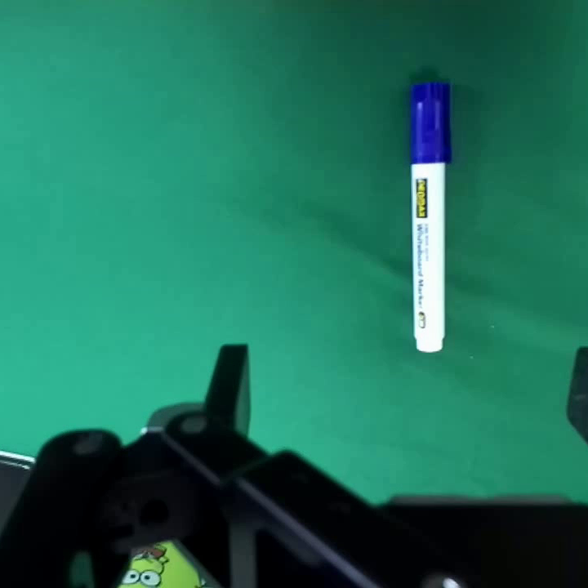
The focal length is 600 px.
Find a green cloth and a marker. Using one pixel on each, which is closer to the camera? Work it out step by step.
Green cloth: at (92, 180), depth ≈ 31.2 cm
Marker: at (430, 95), depth ≈ 28.0 cm
Compare the depths: 28.0 < 31.2
Closer to the camera: marker
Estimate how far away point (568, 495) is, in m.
0.34
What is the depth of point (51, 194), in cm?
31.6
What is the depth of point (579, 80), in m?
0.28
